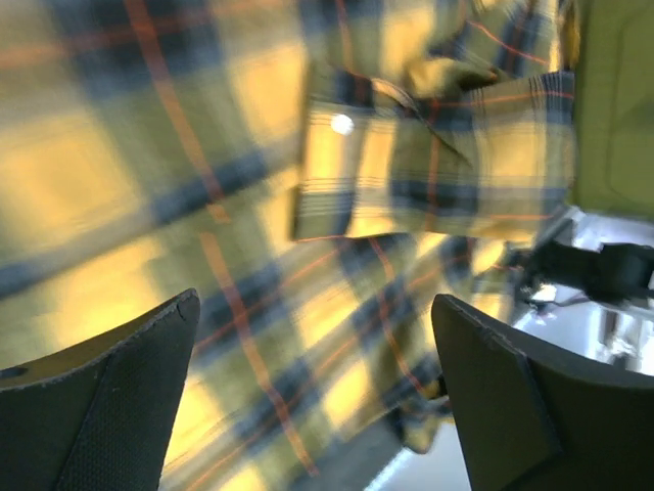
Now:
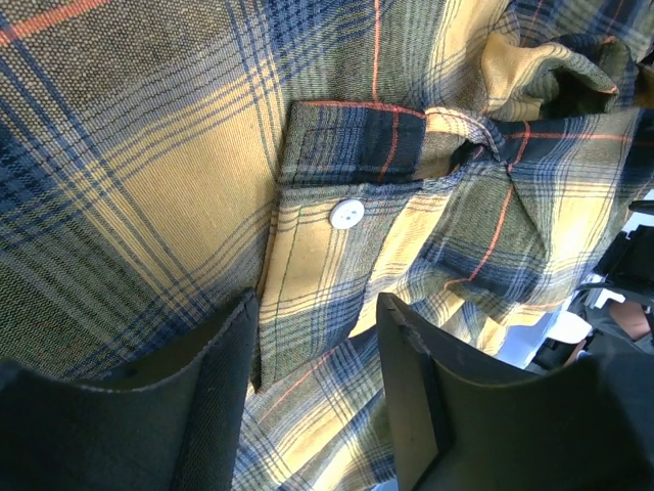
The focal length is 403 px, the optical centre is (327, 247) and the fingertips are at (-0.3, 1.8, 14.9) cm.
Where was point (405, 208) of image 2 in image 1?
[371, 129]
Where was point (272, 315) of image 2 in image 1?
[306, 189]
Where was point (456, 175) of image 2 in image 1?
[394, 110]
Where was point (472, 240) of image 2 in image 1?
[420, 168]
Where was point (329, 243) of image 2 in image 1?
[334, 144]
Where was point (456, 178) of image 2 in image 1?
[394, 111]
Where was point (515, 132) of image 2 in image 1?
[427, 102]
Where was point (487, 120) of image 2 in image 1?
[411, 95]
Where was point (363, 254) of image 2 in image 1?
[353, 158]
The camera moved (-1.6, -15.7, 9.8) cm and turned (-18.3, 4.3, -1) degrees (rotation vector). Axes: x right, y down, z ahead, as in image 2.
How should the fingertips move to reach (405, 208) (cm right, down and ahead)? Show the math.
In image 1: (371, 129)
Lens distortion: small
With the camera's turn undone = (371, 129) rotated by (18.3, -4.3, 1) degrees = (349, -29)
Shift in y = -29 - 208 = -237 px
Pixels from centre = -29 - 247 = -276 px
Depth = (focal length · move down - pixels from centre · move ahead) / shift = (403 · (-15.7) - (-276) · 9.8) / (-237) = (-6327.1 - (-2704.8)) / (-237) = -3622.3 / (-237) = 15.3 cm
Right of the camera = (x - centre x) · depth / focal length = (405 - 327) · 15.3 / 403 = 3.0 cm
Down from the camera = (y - centre y) · depth / focal length = (208 - 247) · 15.3 / 403 = -1.5 cm
From the fingertips = (right, down, depth) - fingertips = (3.0, -1.5, 15.3) - (-0.3, 1.8, 14.9) = (3.3, -3.3, 0.4) cm
Would the fingertips close on that exact spot? no
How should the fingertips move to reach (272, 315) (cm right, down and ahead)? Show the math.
In image 1: (306, 189)
Lens distortion: small
With the camera's turn undone = (306, 189) rotated by (18.3, -4.3, 1) degrees = (274, 44)
Shift in y = 44 - 315 = -271 px
Pixels from centre = 44 - 247 = -203 px
Depth = (focal length · move down - pixels from centre · move ahead) / shift = (403 · (-15.7) - (-203) · 9.8) / (-271) = (-6327.1 - (-1989.4)) / (-271) = -4337.7 / (-271) = 16.0 cm
Right of the camera = (x - centre x) · depth / focal length = (272 - 327) · 16.0 / 403 = -2.2 cm
Down from the camera = (y - centre y) · depth / focal length = (315 - 247) · 16.0 / 403 = 2.7 cm
From the fingertips = (right, down, depth) - fingertips = (-2.2, 2.7, 16.0) - (-0.3, 1.8, 14.9) = (-1.9, 0.9, 1.1) cm
Would the fingertips close on that exact spot? maybe
